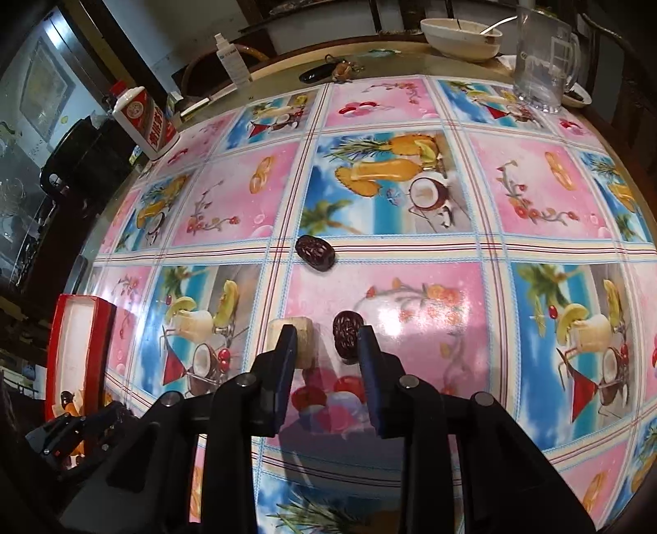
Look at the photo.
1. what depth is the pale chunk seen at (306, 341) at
13.6 cm
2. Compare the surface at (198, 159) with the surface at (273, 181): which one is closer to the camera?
The surface at (273, 181)
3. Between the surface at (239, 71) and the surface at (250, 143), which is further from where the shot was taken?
The surface at (239, 71)
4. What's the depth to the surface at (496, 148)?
17.5 cm
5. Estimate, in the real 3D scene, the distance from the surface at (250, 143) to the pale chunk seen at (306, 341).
25.1 cm
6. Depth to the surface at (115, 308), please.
21.9 cm
